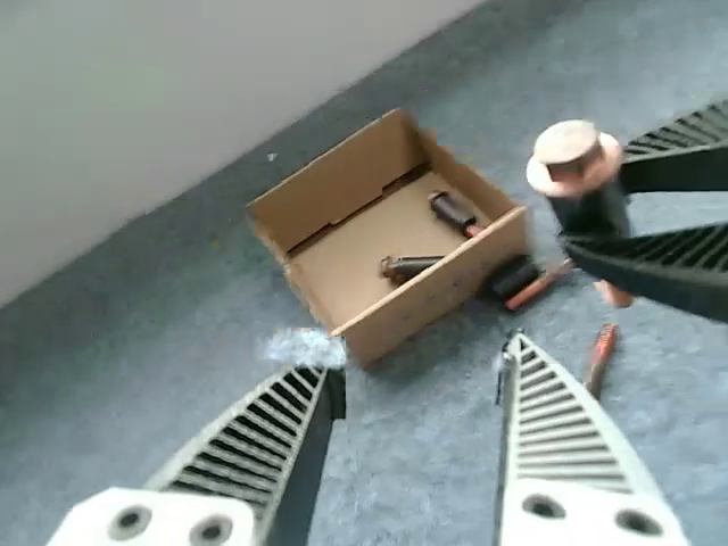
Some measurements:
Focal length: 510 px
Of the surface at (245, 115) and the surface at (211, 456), the surface at (211, 456) is higher.
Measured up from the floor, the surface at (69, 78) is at 13.7 cm.
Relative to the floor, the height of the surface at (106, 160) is 5.9 cm.
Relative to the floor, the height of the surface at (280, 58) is 6.0 cm.
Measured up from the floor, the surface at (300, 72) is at 3.8 cm.
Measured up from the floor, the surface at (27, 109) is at 13.3 cm.
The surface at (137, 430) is 0.0 cm above the floor.
